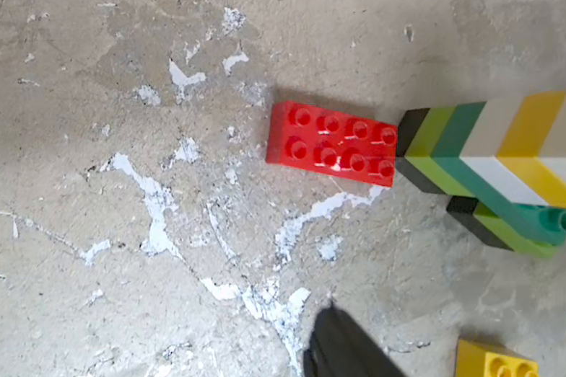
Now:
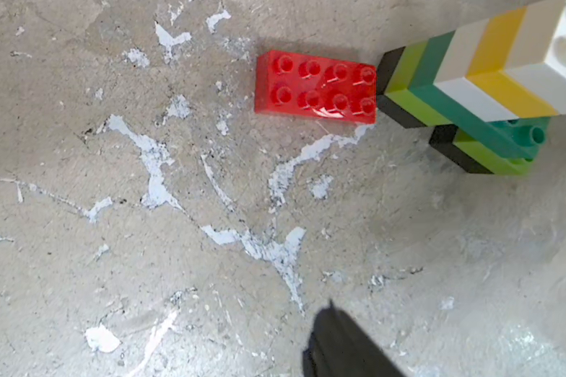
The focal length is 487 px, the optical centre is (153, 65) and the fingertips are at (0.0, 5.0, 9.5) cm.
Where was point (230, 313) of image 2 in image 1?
[224, 374]
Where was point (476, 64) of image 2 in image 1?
[508, 145]
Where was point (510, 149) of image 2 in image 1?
[535, 231]
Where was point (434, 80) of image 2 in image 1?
[460, 153]
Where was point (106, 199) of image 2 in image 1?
[104, 241]
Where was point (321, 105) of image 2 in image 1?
[336, 163]
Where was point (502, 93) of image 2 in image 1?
[535, 179]
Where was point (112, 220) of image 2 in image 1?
[108, 265]
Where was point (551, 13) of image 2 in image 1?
out of view
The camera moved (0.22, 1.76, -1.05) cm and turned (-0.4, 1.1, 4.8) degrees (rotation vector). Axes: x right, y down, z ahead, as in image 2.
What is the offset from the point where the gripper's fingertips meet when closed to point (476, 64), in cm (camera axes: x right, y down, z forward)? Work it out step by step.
Match in image 1: (508, 145)
Lens distortion: small, but non-square pixels can throw off triangulation
Estimated depth ≈ 21.6 cm
Right of the camera = (x - centre x) × depth / focal length = (476 - 153) × 21.6 / 487 = 14.3 cm
Down from the camera = (y - centre y) × depth / focal length = (64 - 65) × 21.6 / 487 = 0.0 cm
Offset = (right, down, depth) - fingertips = (14.3, 0.0, 21.6) - (0.0, 5.0, 9.5) = (14.3, -5.0, 12.1) cm
Would closing now pinch that exact spot? no
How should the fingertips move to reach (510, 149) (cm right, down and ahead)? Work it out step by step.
Match in image 1: (535, 231)
Lens distortion: small, but non-square pixels can throw off triangulation
Estimated depth ≈ 24.6 cm
Right of the camera ≈ 18.1 cm
Down from the camera ≈ 4.0 cm
Offset = (right, down, depth) - fingertips = (18.1, 4.0, 24.6) - (0.0, 5.0, 9.5) = (18.1, -1.0, 15.1) cm
Would closing now pinch that exact spot? no
